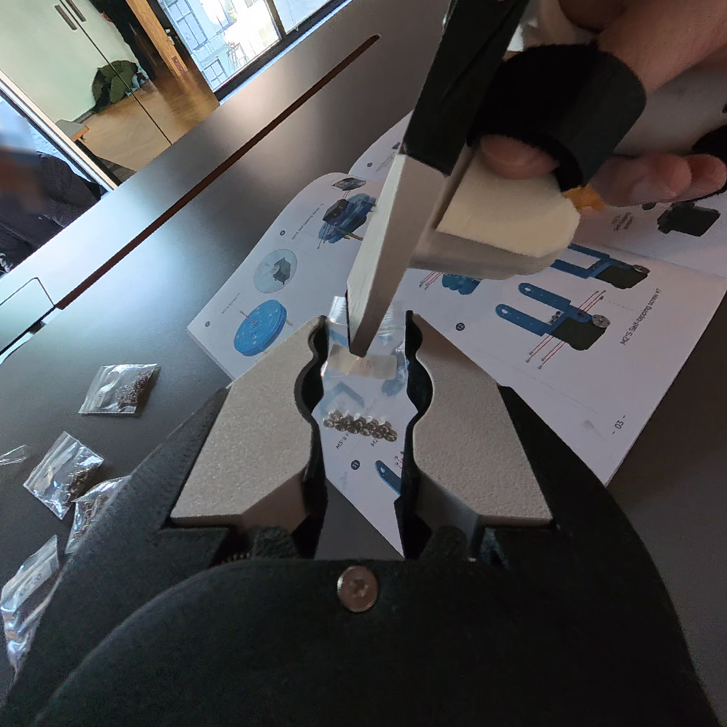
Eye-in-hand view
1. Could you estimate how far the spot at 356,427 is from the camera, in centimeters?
The camera is 17.9 centimeters from the spot at 356,427.
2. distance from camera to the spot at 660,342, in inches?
Roughly 6.4 inches from the viewpoint.
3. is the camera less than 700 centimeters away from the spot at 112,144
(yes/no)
Yes.
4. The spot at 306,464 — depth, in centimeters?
Roughly 7.4 centimeters from the viewpoint.
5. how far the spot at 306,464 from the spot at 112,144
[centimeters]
Best guess: 394.5 centimeters.
